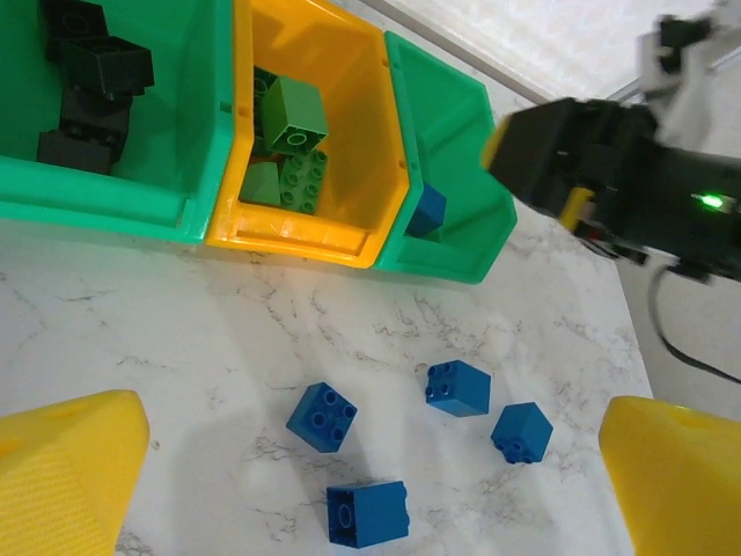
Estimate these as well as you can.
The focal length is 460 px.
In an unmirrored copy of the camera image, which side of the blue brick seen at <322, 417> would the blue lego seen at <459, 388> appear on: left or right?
right
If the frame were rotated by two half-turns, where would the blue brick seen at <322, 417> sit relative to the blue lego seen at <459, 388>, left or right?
left
